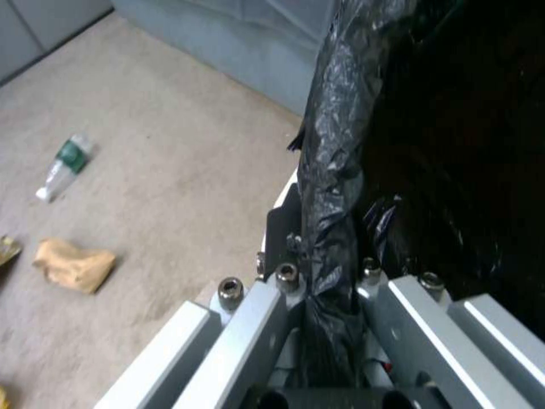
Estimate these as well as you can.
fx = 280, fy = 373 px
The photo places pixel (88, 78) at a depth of 1130mm.
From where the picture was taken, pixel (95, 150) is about 851mm away.
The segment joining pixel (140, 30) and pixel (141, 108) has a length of 519mm.
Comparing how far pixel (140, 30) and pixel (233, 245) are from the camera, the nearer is pixel (233, 245).
